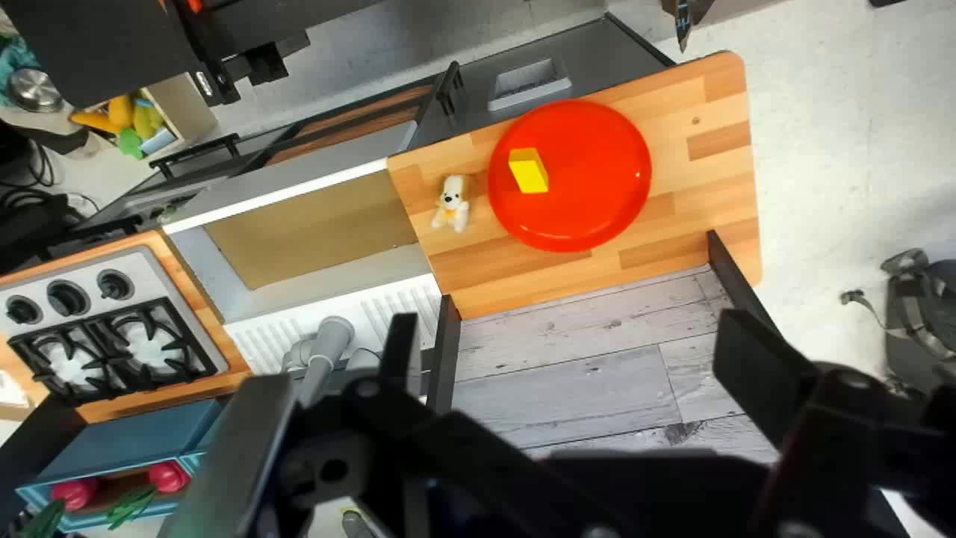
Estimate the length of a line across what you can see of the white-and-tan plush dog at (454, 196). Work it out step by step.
Actual size ≈ 5.9 cm
Edges: (448, 224), (459, 174)
Size in the image = √((459 − 448)² + (224 − 174)²) = 51 px
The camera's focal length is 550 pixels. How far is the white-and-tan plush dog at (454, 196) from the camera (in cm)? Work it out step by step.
Depth = focal length × actual size / size in the image = 550 × 5.9 / 51 = 63.6 cm
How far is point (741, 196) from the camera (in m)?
0.63
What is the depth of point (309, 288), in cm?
82.1
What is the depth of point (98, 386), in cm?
92.7
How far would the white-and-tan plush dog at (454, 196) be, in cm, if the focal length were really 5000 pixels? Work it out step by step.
Depth = focal length × actual size / size in the image = 5000 × 5.9 / 51 = 578.4 cm
